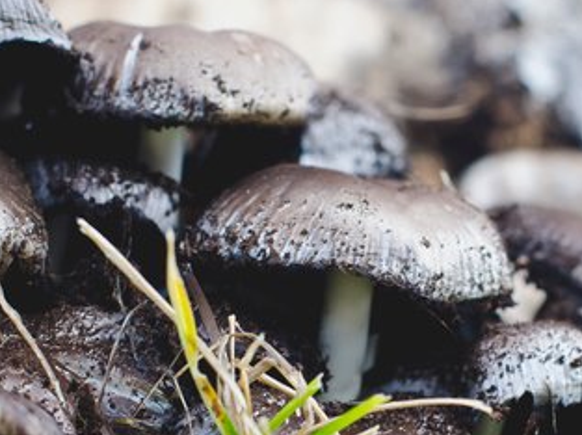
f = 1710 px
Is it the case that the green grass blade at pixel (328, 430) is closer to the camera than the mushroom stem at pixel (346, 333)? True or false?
true

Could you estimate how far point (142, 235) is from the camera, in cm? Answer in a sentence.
From where the picture was taken, point (142, 235) is about 24.9 centimeters away.

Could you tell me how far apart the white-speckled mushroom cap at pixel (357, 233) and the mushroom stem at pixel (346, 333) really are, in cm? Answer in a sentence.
Measured point to point, the white-speckled mushroom cap at pixel (357, 233) and the mushroom stem at pixel (346, 333) are 2.6 centimeters apart.

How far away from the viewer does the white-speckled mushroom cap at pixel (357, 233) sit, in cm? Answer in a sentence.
The distance between the lens and the white-speckled mushroom cap at pixel (357, 233) is 22.4 centimeters.

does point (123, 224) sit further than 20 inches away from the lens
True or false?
false

